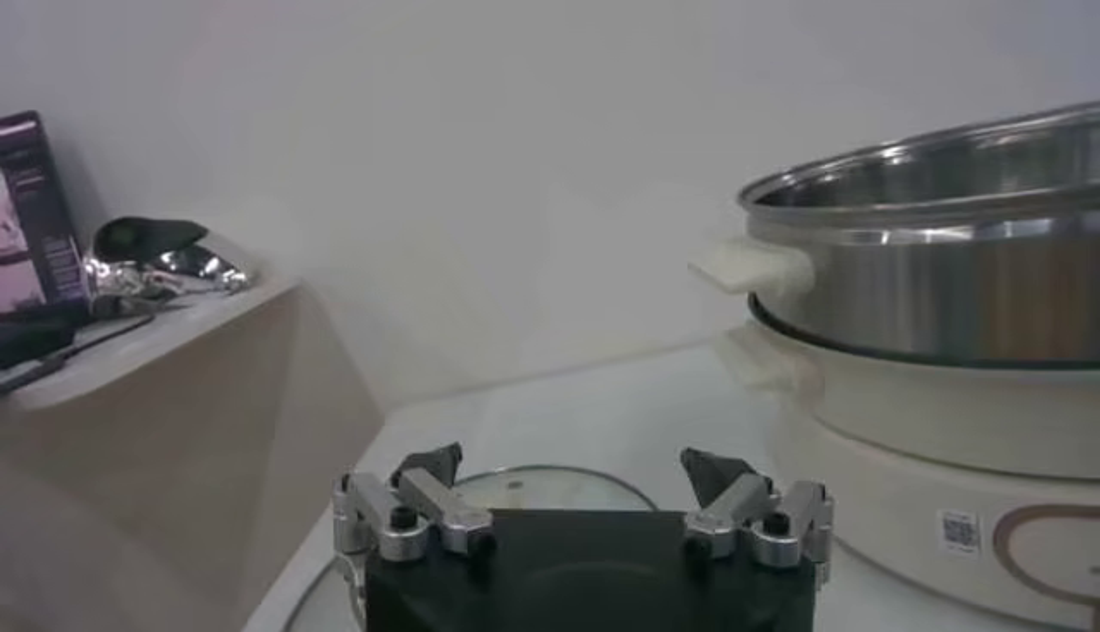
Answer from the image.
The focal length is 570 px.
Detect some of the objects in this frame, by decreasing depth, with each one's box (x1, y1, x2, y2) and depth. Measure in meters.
1. dark product box: [0, 112, 88, 319], 0.709 m
2. black power cord: [0, 313, 156, 397], 0.456 m
3. glass lid: [285, 465, 657, 632], 0.443 m
4. white electric cooker: [717, 323, 1100, 629], 0.262 m
5. stainless steel steamer pot: [694, 101, 1100, 369], 0.225 m

